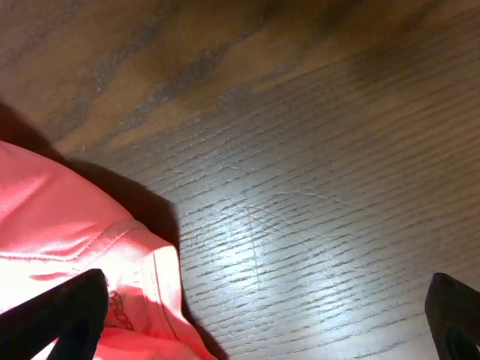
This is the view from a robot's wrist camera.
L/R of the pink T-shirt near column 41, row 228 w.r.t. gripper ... Left
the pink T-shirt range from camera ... 13.7 centimetres
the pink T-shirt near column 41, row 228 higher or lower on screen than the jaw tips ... Higher
